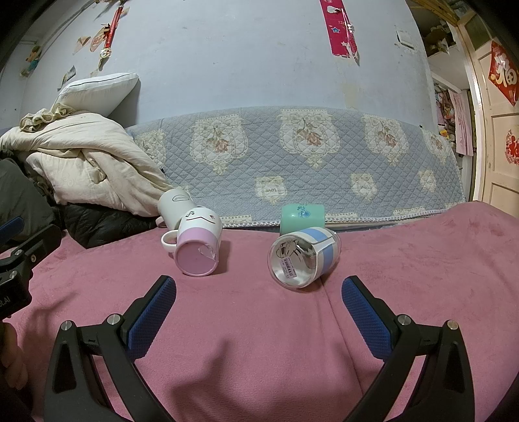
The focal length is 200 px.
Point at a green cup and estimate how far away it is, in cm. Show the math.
Pixel: (296, 216)
Edges: (281, 219), (324, 218)
Apparent span = sqrt((324 - 281)^2 + (219 - 218)^2) = 43 px
Real span ≈ 8.7 cm
Distance = focal length * real span / apparent span = 200 * 8.7 / 43 = 40.5 cm
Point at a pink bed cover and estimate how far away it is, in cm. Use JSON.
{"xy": [242, 348], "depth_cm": 16.0}
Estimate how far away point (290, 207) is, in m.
0.41
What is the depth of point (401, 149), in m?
0.54
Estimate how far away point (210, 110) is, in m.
0.65
